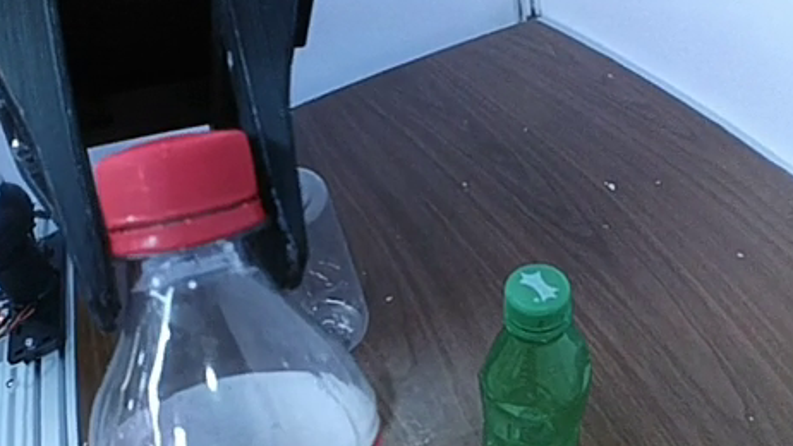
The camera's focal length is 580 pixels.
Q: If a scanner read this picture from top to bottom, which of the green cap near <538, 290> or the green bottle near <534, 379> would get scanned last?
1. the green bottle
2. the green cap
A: 1. the green bottle
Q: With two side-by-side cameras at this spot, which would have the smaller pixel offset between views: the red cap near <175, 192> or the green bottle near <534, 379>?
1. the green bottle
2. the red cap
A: 1. the green bottle
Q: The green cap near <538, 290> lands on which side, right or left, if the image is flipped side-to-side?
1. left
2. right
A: 1. left
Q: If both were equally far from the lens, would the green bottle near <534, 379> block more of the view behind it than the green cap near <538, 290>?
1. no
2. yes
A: 2. yes
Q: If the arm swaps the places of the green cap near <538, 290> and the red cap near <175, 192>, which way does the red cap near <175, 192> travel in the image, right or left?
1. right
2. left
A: 1. right
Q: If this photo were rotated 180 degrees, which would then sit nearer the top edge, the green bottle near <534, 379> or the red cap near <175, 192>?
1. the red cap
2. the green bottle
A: 2. the green bottle
